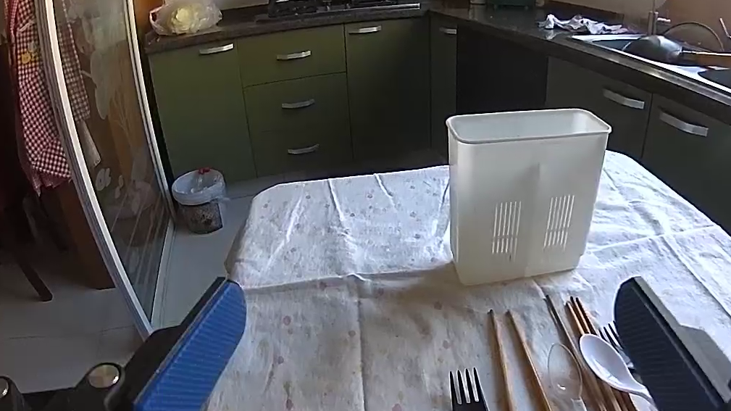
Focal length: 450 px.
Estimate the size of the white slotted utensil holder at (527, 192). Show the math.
Actual span ≈ 16.6 cm
Edges: (527, 110), (531, 277)
Span in pixels = √((531 − 527)² + (277 − 110)²) = 167 px
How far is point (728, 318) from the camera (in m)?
0.350
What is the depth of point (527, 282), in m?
0.430
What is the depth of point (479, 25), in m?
1.564
